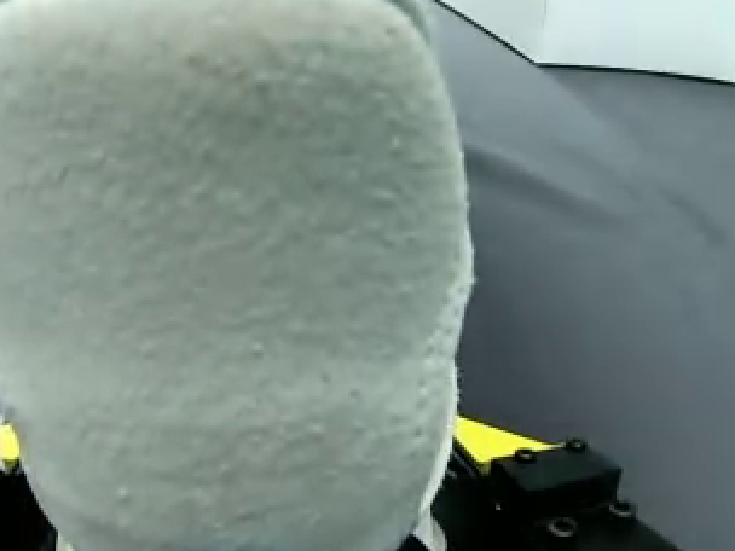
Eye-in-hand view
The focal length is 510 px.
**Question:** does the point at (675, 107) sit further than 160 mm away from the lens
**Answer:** Yes.

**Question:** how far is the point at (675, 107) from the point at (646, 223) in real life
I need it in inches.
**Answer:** Roughly 8.0 in in a straight line.

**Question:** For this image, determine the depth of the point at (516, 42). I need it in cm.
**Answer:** Looks like 39.0 cm.

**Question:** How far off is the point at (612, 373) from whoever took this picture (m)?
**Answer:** It's roughly 0.152 m from the lens.

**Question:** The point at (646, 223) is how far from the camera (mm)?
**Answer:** 217 mm, roughly.

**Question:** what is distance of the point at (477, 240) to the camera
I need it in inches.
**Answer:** 7.8 in from the camera.

